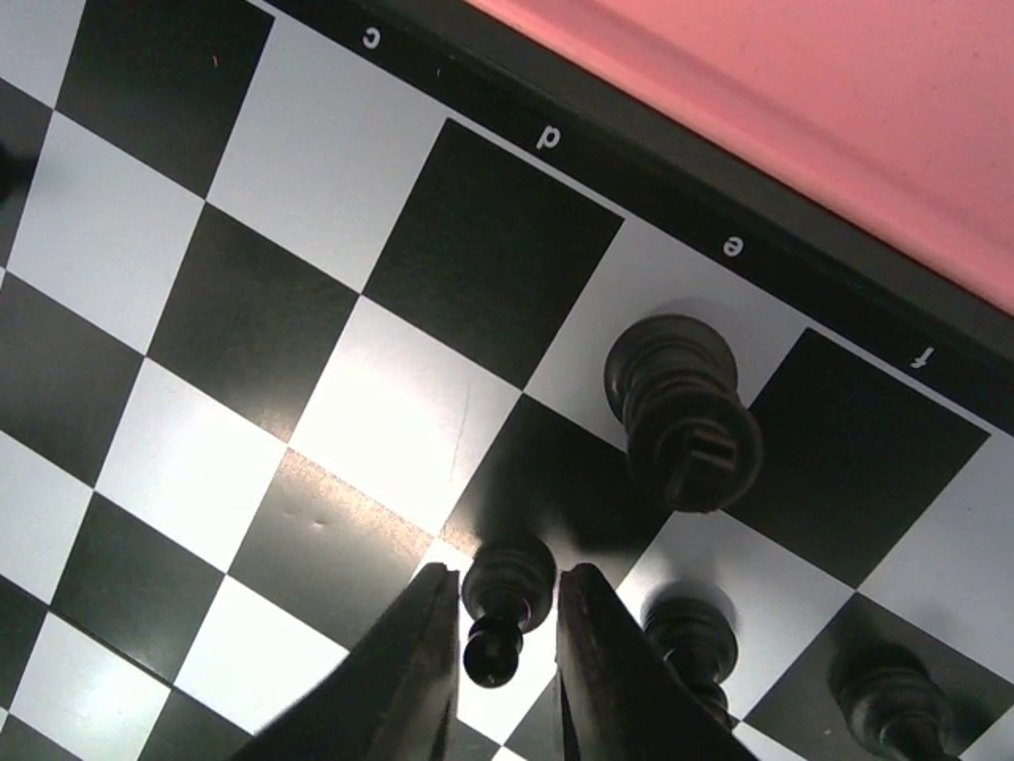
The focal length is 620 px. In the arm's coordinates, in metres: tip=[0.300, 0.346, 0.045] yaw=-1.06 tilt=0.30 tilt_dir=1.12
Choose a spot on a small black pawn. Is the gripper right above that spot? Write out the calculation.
Small black pawn: pixel (509, 585)
Spot straight below the gripper: (514, 599)
Offset right in the picture ≈ -0.002 m
Offset up in the picture ≈ -0.001 m
Picture right, in the arm's axes = (cos(yaw), sin(yaw)) = (cos(-1.06), sin(-1.06)) = (0.489, -0.872)
Picture up, in the arm's axes = (-sin(yaw), cos(yaw)) = (0.872, 0.489)
Move = offset right × picture right + offset up × picture up = -0.002 × (0.489, -0.872) + (-0.001) × (0.872, 0.489) = (-0.002, 0.001) m
New position = tip + move = (0.300, 0.346) + (-0.002, 0.001) = (0.298, 0.347) m
Length of the move = √((-0.002)² + 0.001²) = 0.002 m
Lined up (within 0.02 m)? 0.002 < 0.02, so yes
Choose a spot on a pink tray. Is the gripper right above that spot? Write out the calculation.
Pink tray: pixel (875, 103)
Spot straight below the gripper: (514, 599)
Offset right in the picture ≈ 0.052 m
Offset up in the picture ≈ 0.075 m
Picture right, in the arm's axes = (cos(yaw), sin(yaw)) = (cos(-1.06), sin(-1.06)) = (0.489, -0.872)
Picture up, in the arm's axes = (-sin(yaw), cos(yaw)) = (0.872, 0.489)
Move = offset right × picture right + offset up × picture up = 0.052 × (0.489, -0.872) + 0.075 × (0.872, 0.489) = (0.091, -0.009) m
New position = tip + move = (0.300, 0.346) + (0.091, -0.009) = (0.391, 0.337) m
Length of the move = √(0.091² + (-0.009)²) = 0.091 m
Lined up (within 0.02 m)? 0.091 ≥ 0.02, so no
